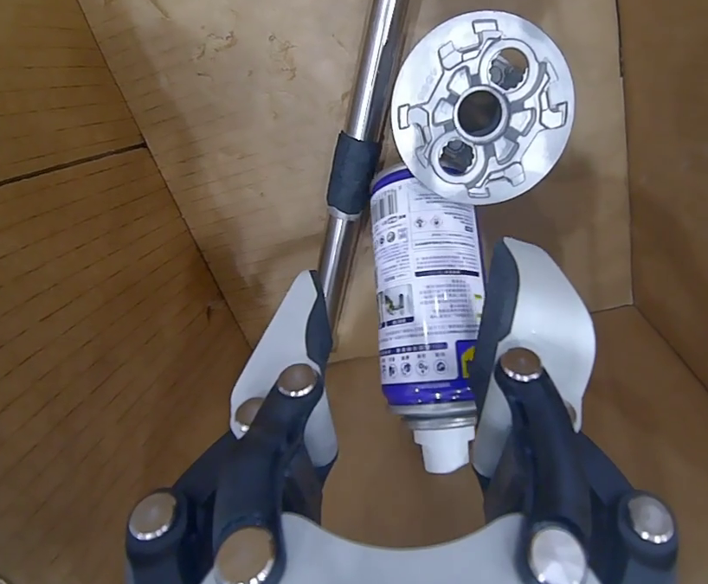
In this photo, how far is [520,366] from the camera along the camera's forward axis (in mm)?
78

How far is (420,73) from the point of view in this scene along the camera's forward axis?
12.3cm

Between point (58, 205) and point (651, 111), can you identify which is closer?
point (651, 111)

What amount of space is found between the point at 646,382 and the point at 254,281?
195mm

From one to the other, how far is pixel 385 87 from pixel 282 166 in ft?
0.21

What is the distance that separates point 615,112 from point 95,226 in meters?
0.22

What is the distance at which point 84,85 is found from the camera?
0.604ft

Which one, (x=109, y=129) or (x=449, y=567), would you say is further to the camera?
(x=109, y=129)

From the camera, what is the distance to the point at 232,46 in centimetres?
18.2

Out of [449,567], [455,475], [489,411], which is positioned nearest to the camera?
[449,567]

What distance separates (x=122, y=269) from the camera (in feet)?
0.62

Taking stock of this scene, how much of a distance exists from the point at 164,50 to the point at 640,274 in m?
0.24

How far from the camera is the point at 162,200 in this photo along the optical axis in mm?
216

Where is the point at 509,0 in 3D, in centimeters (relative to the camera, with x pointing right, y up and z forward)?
(6.0, 11.6, 14.8)

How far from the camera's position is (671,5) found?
0.320 feet

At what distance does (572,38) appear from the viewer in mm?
149

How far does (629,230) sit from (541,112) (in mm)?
98

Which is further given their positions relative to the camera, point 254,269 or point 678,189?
point 254,269

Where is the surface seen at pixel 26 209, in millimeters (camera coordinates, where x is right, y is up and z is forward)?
(-113, 28, 157)

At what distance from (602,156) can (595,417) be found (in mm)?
112

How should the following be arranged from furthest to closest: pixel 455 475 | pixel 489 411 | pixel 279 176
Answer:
1. pixel 279 176
2. pixel 455 475
3. pixel 489 411

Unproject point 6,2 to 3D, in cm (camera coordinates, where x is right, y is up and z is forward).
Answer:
(-12.9, 10.6, 15.6)

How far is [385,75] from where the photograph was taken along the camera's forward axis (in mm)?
165
